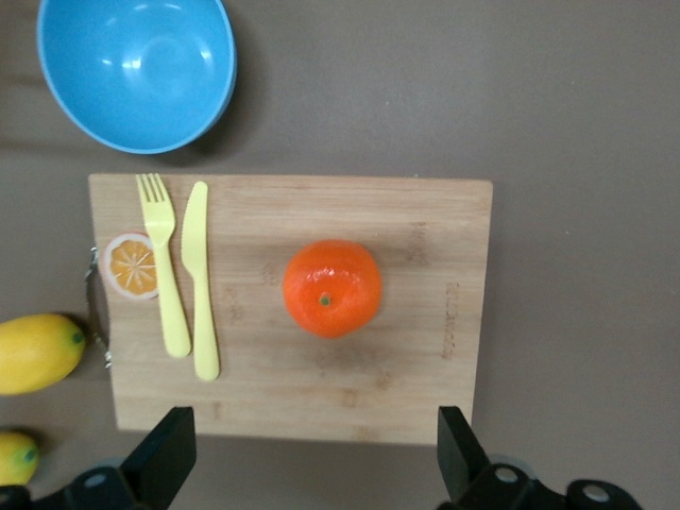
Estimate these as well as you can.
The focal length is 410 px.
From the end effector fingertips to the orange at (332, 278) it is 13.1 centimetres.
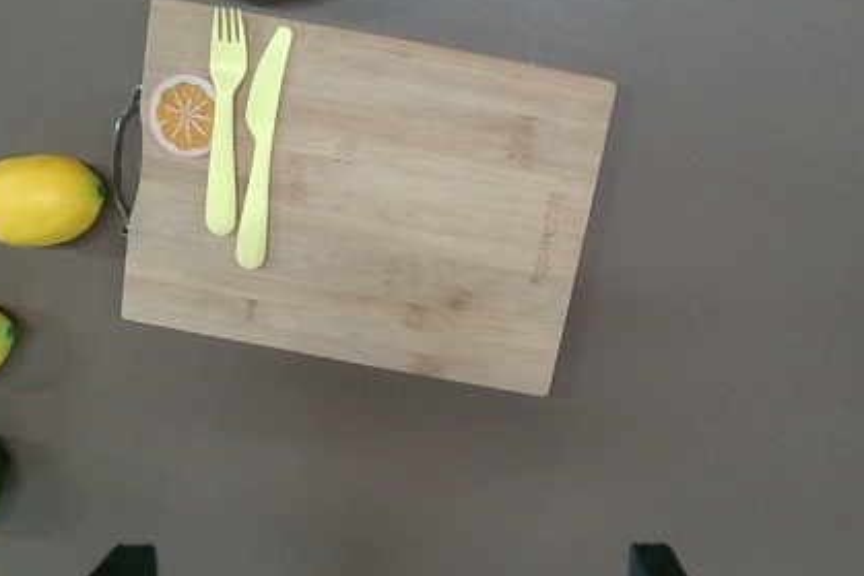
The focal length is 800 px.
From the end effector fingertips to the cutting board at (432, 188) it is 42.6 centimetres.
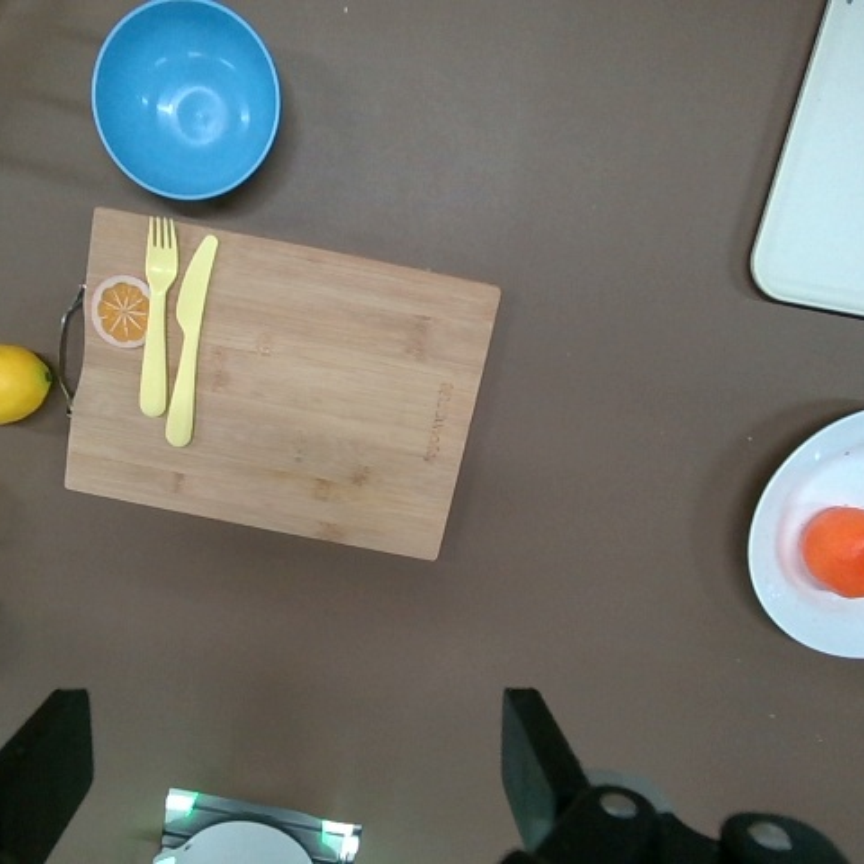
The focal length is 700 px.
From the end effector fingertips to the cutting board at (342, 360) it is 42.5 centimetres.
